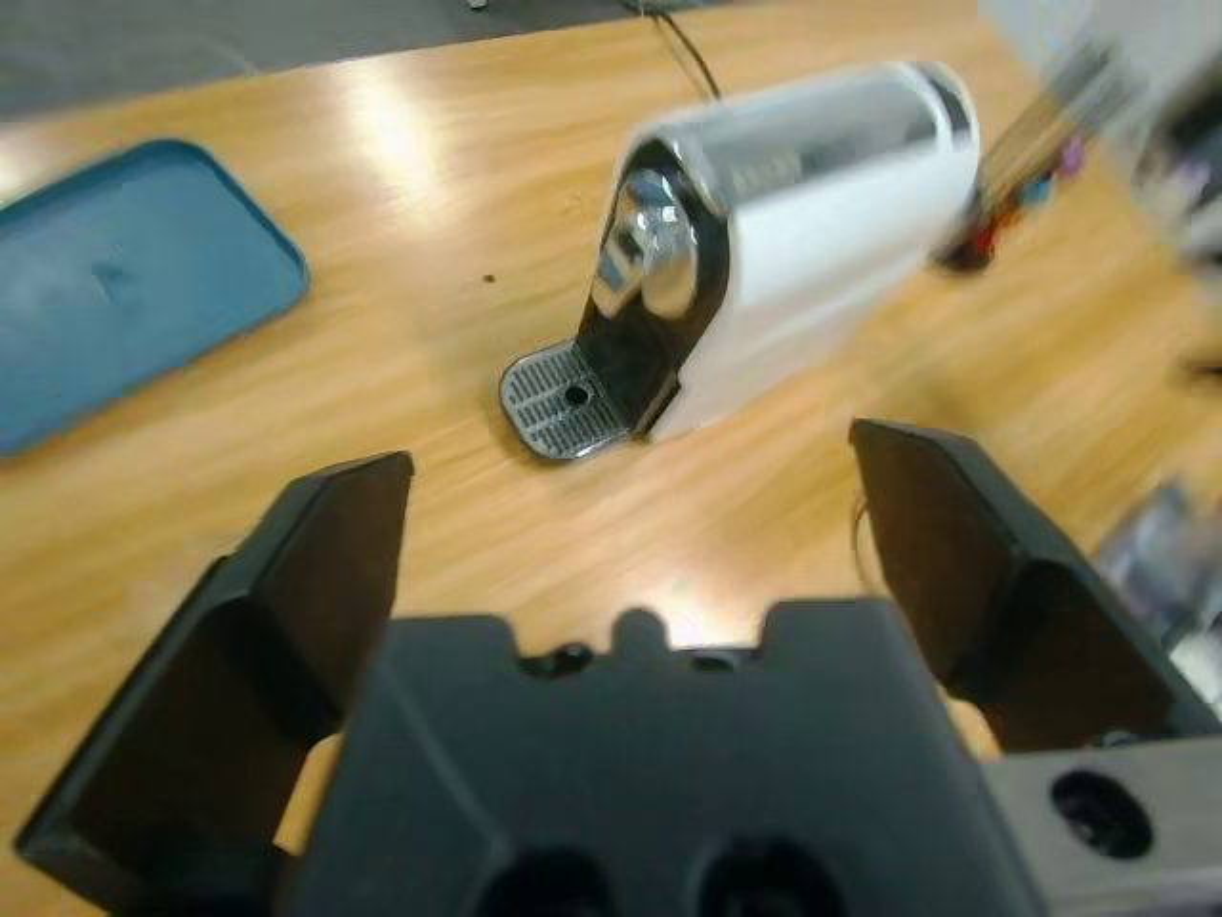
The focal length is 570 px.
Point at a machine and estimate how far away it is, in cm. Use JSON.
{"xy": [783, 249], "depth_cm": 26.3}
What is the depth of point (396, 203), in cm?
44.2
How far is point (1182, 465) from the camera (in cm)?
63.1
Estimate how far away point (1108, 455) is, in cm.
59.6
